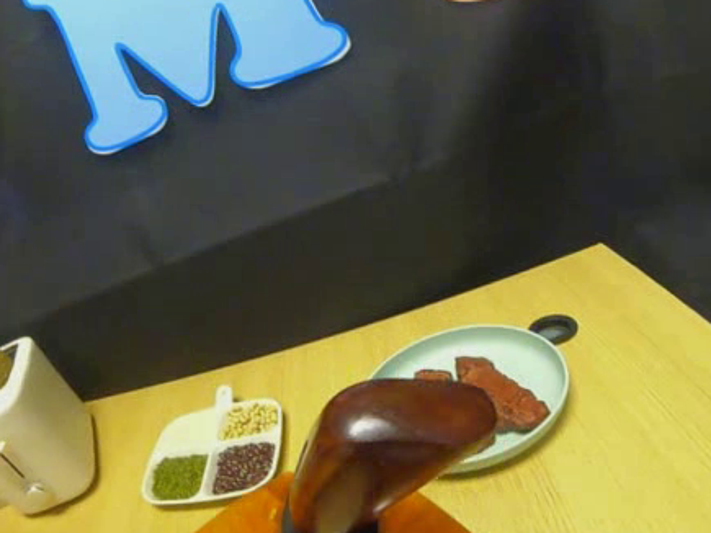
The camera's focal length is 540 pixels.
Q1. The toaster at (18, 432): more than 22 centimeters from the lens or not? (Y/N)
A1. Y

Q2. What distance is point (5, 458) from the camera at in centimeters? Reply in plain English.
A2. It's 44.0 centimeters away.

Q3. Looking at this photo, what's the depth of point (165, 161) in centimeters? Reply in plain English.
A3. Around 62.0 centimeters.

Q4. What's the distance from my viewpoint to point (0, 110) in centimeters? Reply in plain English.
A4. Estimated at 56.3 centimeters.

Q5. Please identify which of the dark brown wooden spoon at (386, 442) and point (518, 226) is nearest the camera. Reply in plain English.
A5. The dark brown wooden spoon at (386, 442), it seems.

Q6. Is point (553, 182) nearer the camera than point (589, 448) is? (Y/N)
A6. N

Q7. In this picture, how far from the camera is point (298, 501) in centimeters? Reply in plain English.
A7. Somewhere near 9.9 centimeters.

